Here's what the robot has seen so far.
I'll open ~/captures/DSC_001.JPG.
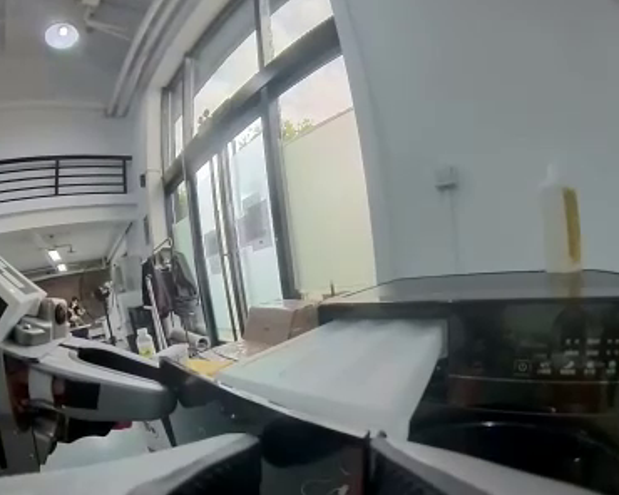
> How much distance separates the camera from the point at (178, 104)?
365 cm, roughly.
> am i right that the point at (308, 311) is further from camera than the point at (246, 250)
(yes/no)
no
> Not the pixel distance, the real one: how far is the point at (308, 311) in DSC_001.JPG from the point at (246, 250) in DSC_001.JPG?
Around 122 cm, point to point.
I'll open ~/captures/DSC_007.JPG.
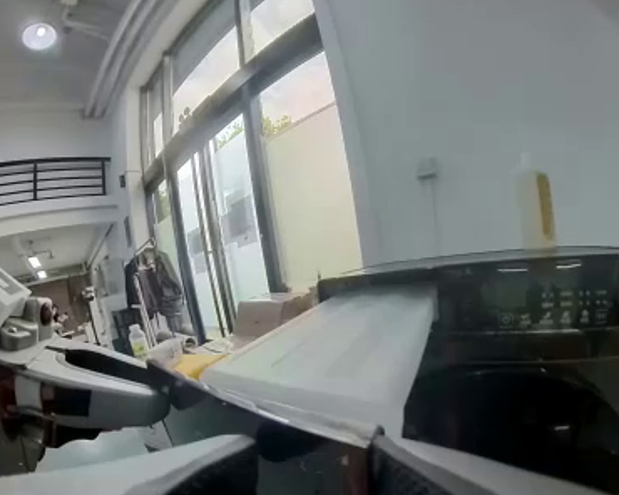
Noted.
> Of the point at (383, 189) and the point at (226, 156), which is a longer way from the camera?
The point at (226, 156).
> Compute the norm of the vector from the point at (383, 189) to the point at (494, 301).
~101 cm
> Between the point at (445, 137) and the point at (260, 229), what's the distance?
About 153 cm.
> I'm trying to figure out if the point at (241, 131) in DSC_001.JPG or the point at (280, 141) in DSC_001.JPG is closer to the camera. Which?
The point at (280, 141) in DSC_001.JPG sits closer.
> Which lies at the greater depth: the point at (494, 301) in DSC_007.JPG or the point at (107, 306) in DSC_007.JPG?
The point at (107, 306) in DSC_007.JPG is the more distant one.
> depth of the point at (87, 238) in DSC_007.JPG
It's 476 cm away.
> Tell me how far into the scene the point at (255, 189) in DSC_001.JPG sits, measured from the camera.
About 237 cm from the camera.
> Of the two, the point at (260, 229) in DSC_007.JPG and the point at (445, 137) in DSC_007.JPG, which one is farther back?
The point at (260, 229) in DSC_007.JPG is deeper.
